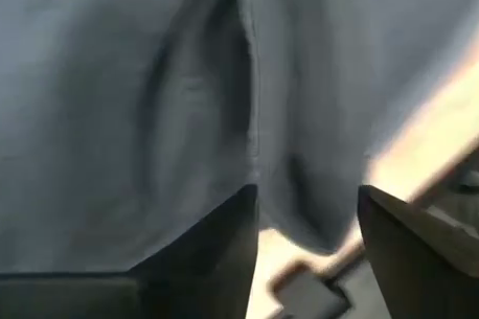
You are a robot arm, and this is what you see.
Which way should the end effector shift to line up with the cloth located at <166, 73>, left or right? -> Left
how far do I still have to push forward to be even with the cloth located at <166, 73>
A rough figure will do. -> About 0.02 meters
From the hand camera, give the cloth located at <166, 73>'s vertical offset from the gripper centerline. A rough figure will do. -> Up: 0.04 meters
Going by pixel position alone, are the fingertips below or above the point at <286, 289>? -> Above
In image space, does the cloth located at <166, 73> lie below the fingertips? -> No
